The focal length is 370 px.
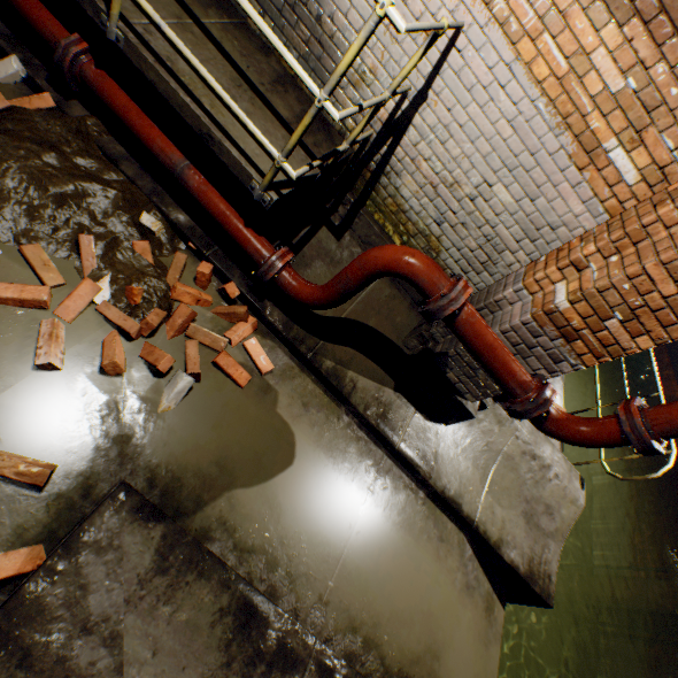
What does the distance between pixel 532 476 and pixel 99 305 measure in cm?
486

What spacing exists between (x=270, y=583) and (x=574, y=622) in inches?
560

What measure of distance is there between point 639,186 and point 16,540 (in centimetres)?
456

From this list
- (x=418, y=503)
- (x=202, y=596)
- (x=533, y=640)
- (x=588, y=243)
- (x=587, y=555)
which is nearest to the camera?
(x=202, y=596)

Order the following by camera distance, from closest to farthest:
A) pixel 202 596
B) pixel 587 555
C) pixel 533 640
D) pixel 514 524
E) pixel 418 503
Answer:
pixel 202 596
pixel 418 503
pixel 514 524
pixel 533 640
pixel 587 555

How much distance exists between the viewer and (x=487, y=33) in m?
2.69

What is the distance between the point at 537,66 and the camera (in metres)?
2.67

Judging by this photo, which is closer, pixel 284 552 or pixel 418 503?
pixel 284 552

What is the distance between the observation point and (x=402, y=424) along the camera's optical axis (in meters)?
3.75

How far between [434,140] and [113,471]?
3497 millimetres

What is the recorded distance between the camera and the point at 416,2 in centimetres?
276

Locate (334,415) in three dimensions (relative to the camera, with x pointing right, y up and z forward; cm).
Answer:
(-4, -72, 344)

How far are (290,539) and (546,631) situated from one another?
43.3 ft

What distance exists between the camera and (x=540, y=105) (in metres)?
2.79

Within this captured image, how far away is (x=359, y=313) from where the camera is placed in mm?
3857

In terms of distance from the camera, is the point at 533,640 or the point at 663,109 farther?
the point at 533,640

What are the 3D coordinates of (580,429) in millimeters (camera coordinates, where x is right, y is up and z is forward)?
(1748, -658, 2696)

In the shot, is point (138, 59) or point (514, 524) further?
point (514, 524)

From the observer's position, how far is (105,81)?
2.69m

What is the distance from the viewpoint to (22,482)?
1928 mm

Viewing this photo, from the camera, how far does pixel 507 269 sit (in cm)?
360

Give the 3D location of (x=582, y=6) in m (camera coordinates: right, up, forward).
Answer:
(1.52, 2.08, 2.41)

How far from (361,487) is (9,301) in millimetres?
2927
